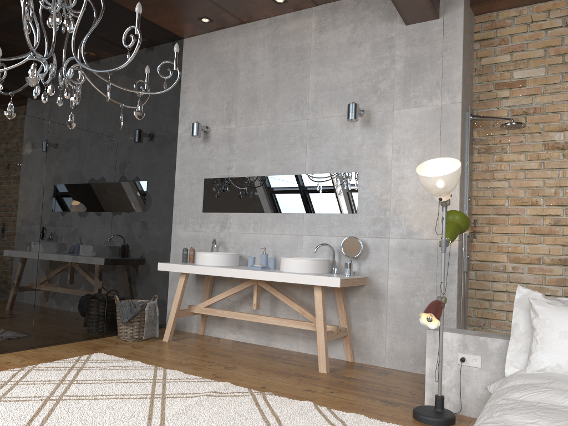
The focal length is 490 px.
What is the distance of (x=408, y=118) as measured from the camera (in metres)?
4.26

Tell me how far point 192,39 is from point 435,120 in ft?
10.1

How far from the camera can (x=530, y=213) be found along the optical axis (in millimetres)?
3124

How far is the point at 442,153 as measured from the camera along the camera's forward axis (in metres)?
3.45

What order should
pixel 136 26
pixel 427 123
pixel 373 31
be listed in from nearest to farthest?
1. pixel 136 26
2. pixel 427 123
3. pixel 373 31

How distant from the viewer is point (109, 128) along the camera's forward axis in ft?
16.1

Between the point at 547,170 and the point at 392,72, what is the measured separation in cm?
175

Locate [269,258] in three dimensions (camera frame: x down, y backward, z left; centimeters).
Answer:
(43, -466, 14)

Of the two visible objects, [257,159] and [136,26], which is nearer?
[136,26]

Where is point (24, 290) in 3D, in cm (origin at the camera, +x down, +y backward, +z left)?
(66, -418, 221)

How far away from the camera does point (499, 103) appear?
3.27 meters

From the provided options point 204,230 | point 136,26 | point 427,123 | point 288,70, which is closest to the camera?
point 136,26

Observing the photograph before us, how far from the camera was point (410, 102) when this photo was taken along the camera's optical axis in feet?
14.0

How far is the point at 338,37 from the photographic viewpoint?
469 cm

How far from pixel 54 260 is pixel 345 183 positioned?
272 cm

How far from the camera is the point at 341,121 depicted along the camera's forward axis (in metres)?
4.60

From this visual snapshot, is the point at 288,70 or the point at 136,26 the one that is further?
the point at 288,70

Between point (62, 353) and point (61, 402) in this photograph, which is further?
point (62, 353)

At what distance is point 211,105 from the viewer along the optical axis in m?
5.48

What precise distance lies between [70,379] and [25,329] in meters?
1.11

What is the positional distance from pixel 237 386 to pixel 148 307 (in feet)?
5.65

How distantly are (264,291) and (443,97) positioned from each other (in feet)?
8.24

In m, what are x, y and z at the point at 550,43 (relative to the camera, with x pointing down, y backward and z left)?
(-1.08, -3.14, -1.70)
